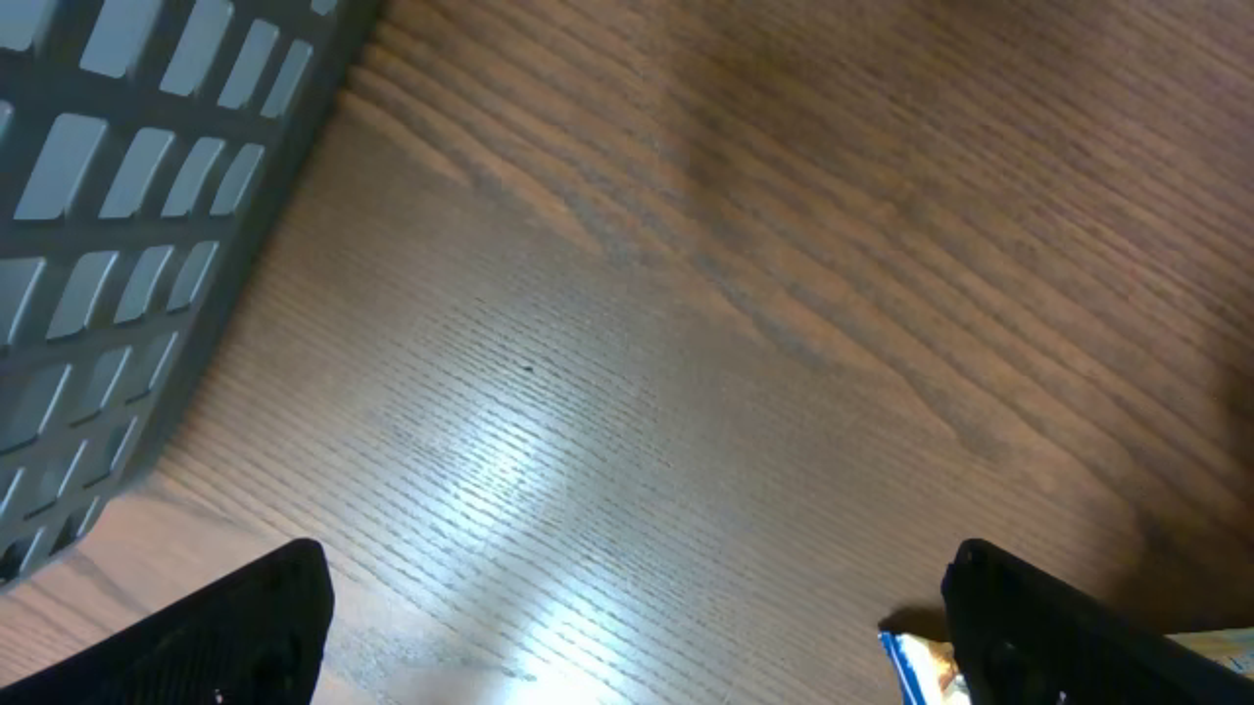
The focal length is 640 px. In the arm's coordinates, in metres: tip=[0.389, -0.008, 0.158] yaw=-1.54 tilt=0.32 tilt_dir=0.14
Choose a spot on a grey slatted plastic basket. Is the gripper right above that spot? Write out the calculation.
Grey slatted plastic basket: at (167, 94)
Where the gripper would land: (644, 380)
Error right in the image ≈ -0.116 m
Error up in the image ≈ 0.088 m
Image right, in the arm's axes = (cos(yaw), sin(yaw)) = (cos(-1.54), sin(-1.54)) = (0.031, -1.000)
Image up, in the arm's axes = (-sin(yaw), cos(yaw)) = (1.000, 0.031)
Move = error right × image right + error up × image up = -0.116 × (0.031, -1.000) + 0.088 × (1.000, 0.031) = (0.084, 0.119) m
Target = tip + move = (0.389, -0.008) + (0.084, 0.119) = (0.473, 0.111) m
Length of the move = √(0.084² + 0.119²) = 0.146 m
Lined up (within 0.02 m)? 0.146 ≥ 0.02, so no
